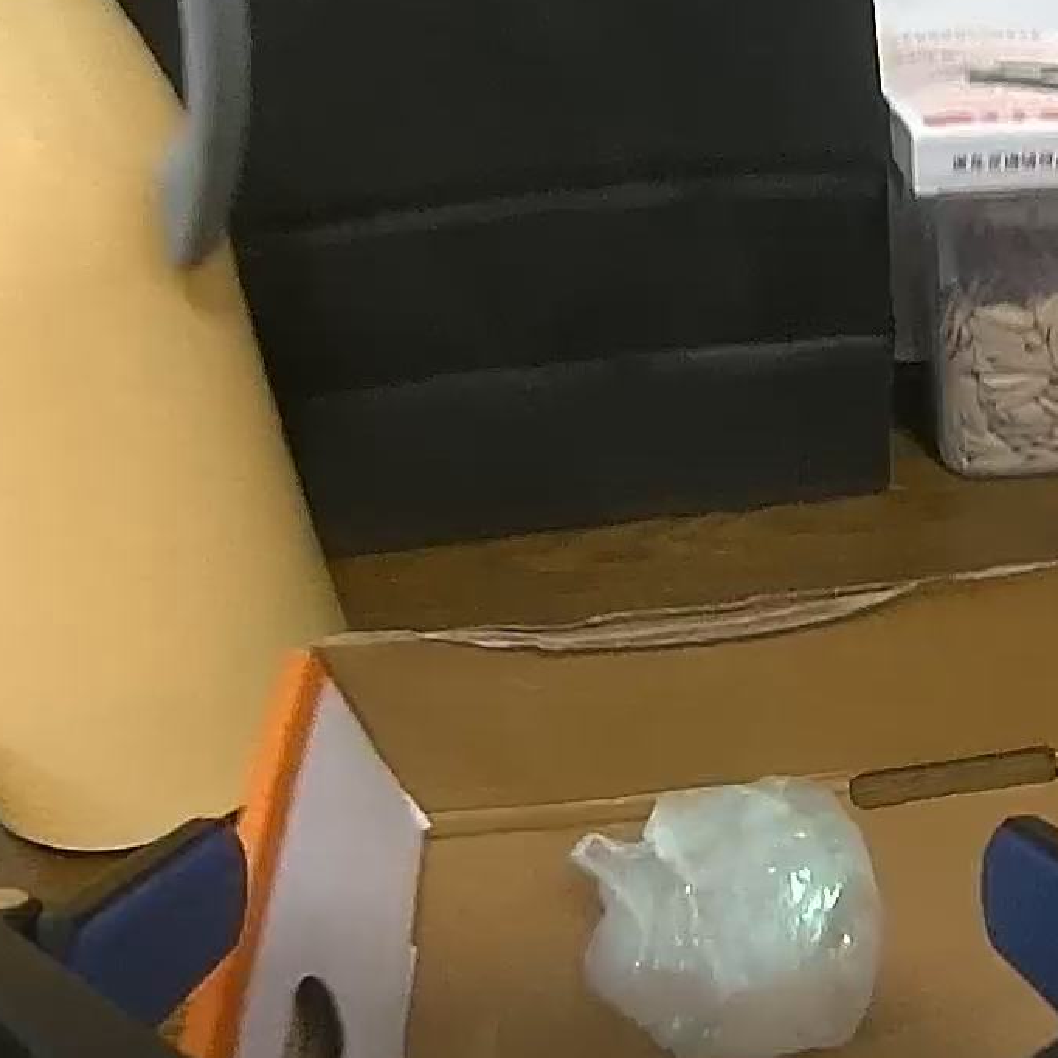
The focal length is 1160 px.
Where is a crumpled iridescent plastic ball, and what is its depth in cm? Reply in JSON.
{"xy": [728, 937], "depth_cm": 22.3}
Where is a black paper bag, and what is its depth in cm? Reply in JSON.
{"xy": [560, 126], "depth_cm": 37.7}
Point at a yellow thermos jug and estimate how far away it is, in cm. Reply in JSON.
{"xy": [2, 374], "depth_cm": 25.2}
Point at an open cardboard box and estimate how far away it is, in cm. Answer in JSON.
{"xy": [934, 701], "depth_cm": 29.8}
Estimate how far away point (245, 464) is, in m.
0.32
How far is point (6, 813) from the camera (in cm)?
32.6
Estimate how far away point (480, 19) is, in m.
0.36
